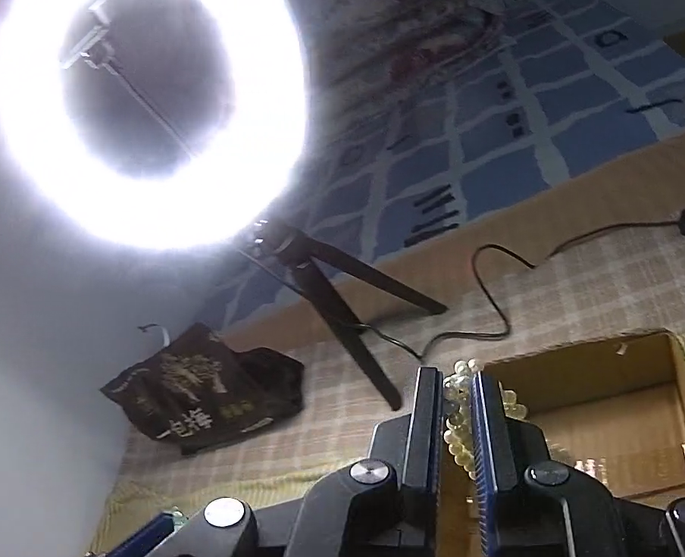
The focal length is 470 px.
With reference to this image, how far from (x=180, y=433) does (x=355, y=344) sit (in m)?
0.290

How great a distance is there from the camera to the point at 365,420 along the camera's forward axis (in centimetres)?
42.8

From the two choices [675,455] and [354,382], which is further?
[354,382]

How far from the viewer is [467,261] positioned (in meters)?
0.484

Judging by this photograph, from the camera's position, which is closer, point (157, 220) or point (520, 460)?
point (520, 460)

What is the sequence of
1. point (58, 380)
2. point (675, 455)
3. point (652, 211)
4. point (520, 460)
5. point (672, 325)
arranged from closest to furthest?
point (520, 460), point (675, 455), point (672, 325), point (652, 211), point (58, 380)

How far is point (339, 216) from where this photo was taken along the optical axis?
79.9 centimetres

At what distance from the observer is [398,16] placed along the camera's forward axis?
0.893 m

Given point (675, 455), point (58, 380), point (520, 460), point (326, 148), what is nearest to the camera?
point (520, 460)

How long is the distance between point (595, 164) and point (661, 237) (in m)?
0.174

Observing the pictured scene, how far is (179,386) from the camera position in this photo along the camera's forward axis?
49.8cm

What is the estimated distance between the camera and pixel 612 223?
1.250 feet

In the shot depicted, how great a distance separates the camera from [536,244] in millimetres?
433

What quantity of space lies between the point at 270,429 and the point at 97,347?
430mm

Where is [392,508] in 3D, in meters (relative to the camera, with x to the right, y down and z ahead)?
(0.007, 0.042, 0.078)

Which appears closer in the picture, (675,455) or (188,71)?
(675,455)

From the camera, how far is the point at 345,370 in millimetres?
495

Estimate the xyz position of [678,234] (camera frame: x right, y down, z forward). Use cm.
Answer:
(28.3, -3.6, 32.1)

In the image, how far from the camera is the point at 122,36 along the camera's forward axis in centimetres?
26.8

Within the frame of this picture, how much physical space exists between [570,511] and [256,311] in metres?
0.710

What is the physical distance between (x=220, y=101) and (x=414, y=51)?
0.800 meters

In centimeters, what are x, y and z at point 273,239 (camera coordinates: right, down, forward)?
(-5.9, -3.2, 39.3)

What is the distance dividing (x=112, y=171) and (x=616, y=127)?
56.8 centimetres
